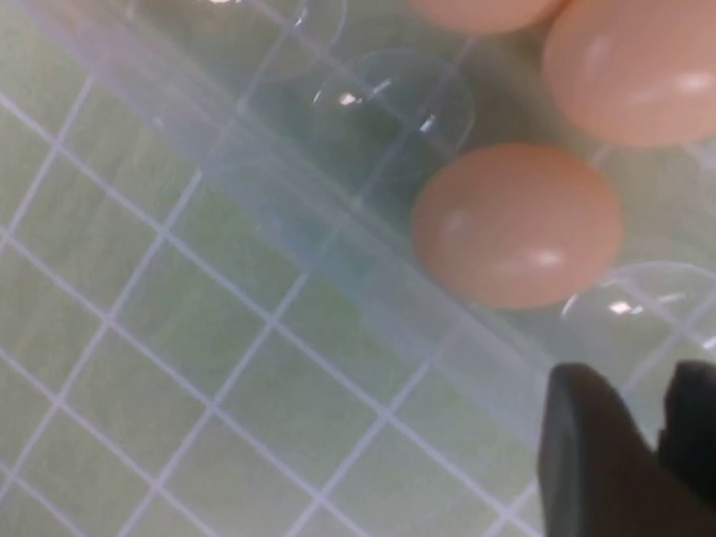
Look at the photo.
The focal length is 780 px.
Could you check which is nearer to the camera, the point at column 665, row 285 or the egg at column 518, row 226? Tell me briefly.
The egg at column 518, row 226 is closer to the camera.

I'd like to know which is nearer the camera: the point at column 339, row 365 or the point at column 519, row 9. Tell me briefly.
The point at column 519, row 9 is nearer.

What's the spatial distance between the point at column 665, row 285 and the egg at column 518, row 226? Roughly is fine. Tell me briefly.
I get 58 mm.

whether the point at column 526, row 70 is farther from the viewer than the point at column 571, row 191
Yep.

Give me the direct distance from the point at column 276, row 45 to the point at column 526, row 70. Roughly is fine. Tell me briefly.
~78 mm

